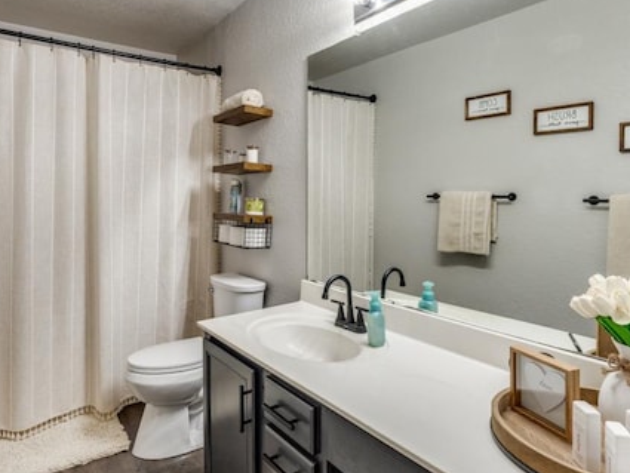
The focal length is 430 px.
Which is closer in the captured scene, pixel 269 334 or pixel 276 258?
pixel 269 334

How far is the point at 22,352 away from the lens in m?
2.10

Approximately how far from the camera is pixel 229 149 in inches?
104

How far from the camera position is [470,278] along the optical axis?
56.4 inches

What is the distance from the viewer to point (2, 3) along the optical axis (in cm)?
230

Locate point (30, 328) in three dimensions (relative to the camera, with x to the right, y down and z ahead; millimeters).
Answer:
(-1488, 479, 2114)

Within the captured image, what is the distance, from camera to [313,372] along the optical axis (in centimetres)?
123

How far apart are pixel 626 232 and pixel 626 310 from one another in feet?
1.17

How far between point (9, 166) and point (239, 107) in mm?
1213

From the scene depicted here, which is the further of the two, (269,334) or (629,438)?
(269,334)

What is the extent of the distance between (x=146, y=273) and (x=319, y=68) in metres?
1.51

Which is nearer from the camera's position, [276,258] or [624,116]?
[624,116]

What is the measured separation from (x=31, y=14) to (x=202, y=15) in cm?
105

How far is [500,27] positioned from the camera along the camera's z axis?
1291 mm

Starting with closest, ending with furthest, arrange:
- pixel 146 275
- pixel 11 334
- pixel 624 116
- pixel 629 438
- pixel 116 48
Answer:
pixel 629 438 < pixel 624 116 < pixel 11 334 < pixel 146 275 < pixel 116 48

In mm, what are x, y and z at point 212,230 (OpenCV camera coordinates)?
(-669, -40, 2711)

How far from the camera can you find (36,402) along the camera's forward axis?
216 cm

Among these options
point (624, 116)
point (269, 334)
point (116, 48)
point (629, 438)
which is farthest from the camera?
point (116, 48)

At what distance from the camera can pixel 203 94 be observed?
8.57 ft

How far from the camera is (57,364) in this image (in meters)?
2.22

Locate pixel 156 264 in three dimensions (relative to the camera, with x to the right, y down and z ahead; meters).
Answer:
(-0.96, 0.17, 2.49)

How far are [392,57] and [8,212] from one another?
6.48 ft

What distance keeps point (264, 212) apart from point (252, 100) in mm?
592
